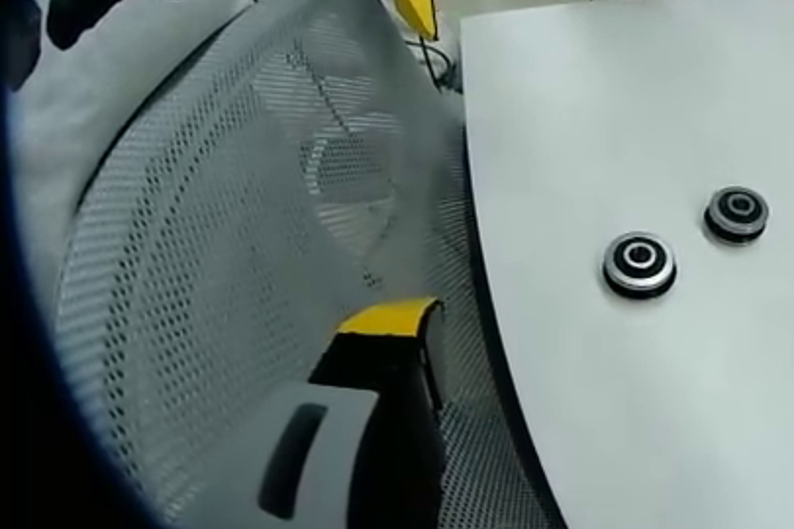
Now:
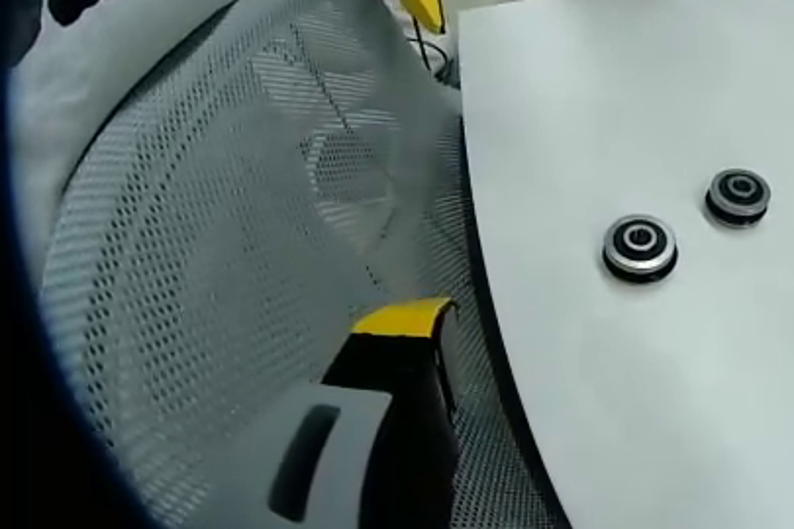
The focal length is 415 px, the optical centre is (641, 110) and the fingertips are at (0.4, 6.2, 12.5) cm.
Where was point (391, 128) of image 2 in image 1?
[392, 131]
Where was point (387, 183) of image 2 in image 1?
[388, 185]
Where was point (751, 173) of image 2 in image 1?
[750, 191]
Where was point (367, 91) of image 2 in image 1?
[368, 95]
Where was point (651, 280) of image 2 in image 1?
[650, 296]
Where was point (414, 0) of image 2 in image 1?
[409, 9]
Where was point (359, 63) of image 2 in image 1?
[360, 67]
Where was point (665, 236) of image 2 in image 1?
[664, 253]
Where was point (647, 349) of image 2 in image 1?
[647, 363]
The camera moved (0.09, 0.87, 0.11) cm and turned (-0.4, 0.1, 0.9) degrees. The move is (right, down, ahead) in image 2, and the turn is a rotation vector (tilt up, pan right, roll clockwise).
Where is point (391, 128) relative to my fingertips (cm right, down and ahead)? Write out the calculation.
Match in image 1: (392, 131)
Lens distortion: too large to triangulate
Depth ≈ 26.0 cm
Right of the camera ≈ -18.1 cm
Down from the camera ≈ 1.3 cm
From the fingertips = (right, down, depth) - fingertips = (-18.1, 1.3, 26.0) - (0.4, 6.2, 12.5) = (-18.5, -4.9, 13.5) cm
Is that point where the fingertips would close? no
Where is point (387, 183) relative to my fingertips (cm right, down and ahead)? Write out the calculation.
Match in image 1: (388, 185)
Lens distortion: too large to triangulate
Depth ≈ 23.4 cm
Right of the camera ≈ -16.8 cm
Down from the camera ≈ 4.8 cm
From the fingertips = (right, down, depth) - fingertips = (-16.8, 4.8, 23.4) - (0.4, 6.2, 12.5) = (-17.2, -1.4, 10.9) cm
Is that point where the fingertips would close? no
